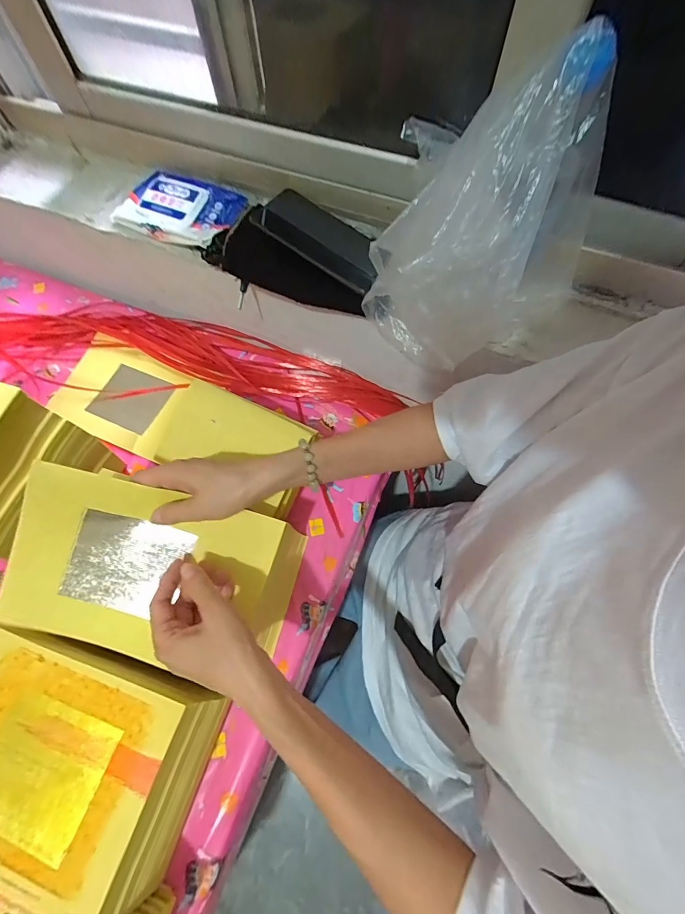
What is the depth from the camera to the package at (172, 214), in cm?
50.0
